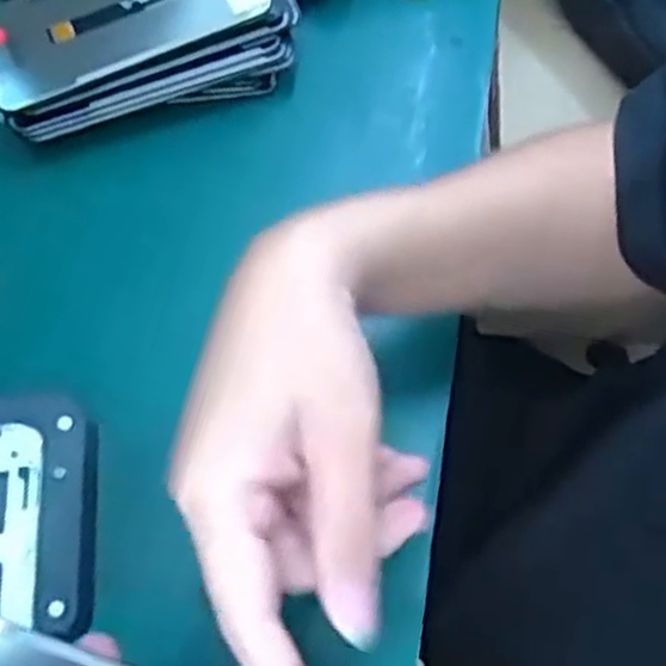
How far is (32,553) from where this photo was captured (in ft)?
1.315

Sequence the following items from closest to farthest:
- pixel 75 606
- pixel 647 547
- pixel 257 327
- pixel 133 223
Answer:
pixel 257 327, pixel 647 547, pixel 75 606, pixel 133 223

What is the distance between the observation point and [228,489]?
0.288 meters

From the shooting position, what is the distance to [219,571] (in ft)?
0.943

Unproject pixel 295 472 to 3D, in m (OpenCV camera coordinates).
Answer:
(-0.012, 0.045, 0.300)

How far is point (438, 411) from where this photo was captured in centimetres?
46.6

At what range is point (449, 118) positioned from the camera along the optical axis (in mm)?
506

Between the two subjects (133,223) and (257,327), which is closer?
(257,327)

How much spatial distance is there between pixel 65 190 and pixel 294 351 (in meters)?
0.250

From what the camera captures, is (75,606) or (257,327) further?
(75,606)

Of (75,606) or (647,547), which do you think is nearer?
(647,547)

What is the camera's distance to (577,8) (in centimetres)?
56.4

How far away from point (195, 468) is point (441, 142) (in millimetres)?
281

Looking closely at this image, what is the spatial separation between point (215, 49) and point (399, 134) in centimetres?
11.5

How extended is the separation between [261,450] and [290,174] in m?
0.255

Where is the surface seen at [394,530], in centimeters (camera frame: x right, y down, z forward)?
(2.2, 6.8, 32.2)

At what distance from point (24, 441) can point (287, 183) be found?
199mm

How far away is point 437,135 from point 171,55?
158 mm

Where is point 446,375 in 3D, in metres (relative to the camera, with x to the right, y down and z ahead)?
(0.061, 0.021, 0.467)

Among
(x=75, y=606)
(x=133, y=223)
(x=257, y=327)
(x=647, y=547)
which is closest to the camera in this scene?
(x=257, y=327)

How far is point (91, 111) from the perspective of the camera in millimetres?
477

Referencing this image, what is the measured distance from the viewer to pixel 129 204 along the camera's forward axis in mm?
499

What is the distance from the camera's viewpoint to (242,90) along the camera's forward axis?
19.74 inches
